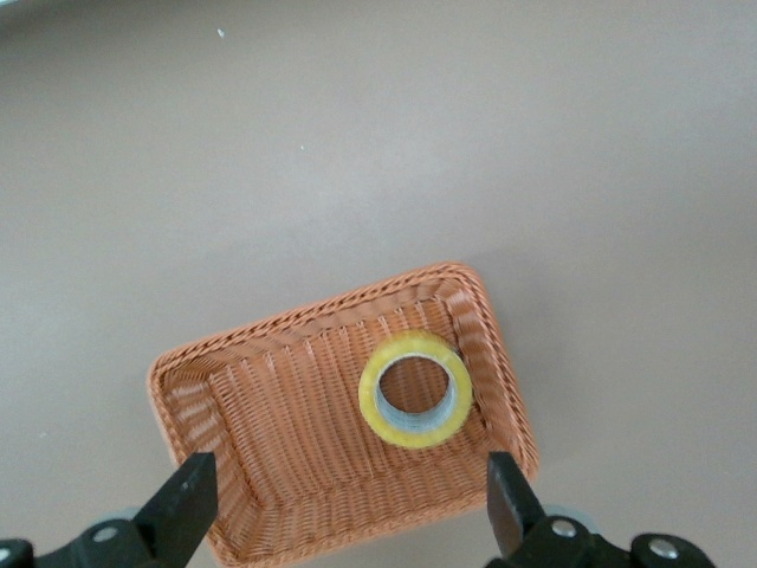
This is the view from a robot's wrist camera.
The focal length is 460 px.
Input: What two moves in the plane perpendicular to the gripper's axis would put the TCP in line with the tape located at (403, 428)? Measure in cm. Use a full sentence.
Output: To line the gripper up with the tape located at (403, 428) in its own frame, it should move 3.1 centimetres to the right and 10.1 centimetres down.
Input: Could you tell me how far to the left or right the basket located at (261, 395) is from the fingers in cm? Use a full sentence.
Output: The sideways correction needed to align the end effector with the basket located at (261, 395) is 12.2 centimetres to the left.
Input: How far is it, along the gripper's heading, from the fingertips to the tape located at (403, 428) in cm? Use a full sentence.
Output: The approach-axis offset between the TCP and the tape located at (403, 428) is 28.1 centimetres.
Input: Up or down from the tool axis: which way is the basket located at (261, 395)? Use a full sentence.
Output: In the gripper frame, the vertical direction toward the basket located at (261, 395) is down.
